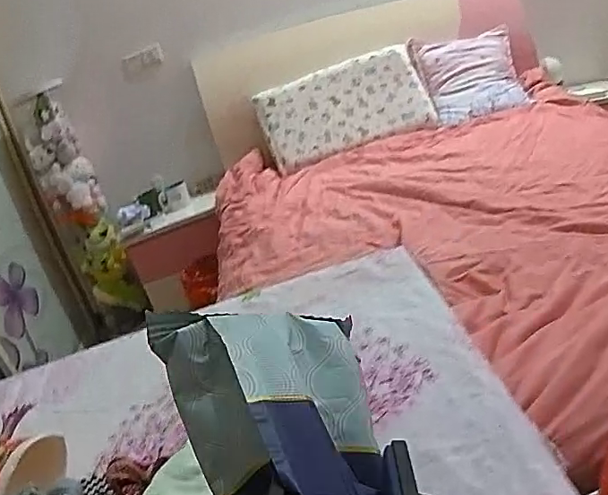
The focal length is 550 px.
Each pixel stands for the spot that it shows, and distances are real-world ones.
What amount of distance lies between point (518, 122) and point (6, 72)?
218.3 cm

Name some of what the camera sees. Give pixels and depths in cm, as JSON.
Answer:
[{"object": "crumpled teal-and-navy wrapper", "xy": [295, 419], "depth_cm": 10.8}]

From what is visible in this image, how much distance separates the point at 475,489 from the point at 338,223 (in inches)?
47.97

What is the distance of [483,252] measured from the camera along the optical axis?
3.551ft

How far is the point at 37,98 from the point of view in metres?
2.135

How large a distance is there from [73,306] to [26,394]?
2.088 metres

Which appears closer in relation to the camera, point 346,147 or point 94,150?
point 346,147

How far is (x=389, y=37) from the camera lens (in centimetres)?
224.6

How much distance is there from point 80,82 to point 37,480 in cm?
225.8

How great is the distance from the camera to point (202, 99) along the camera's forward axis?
2.266m

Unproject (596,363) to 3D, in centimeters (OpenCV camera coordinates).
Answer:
(39.6, 14.9, 66.4)

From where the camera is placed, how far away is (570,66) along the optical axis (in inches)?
95.92

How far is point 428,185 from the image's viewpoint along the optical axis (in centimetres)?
156.6

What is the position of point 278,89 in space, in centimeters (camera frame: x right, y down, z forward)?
(-10.6, -64.0, 218.1)

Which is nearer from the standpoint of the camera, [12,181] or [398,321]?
[398,321]

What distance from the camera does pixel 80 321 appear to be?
96.98 inches

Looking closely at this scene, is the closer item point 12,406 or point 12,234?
point 12,406

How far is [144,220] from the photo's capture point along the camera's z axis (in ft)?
7.246
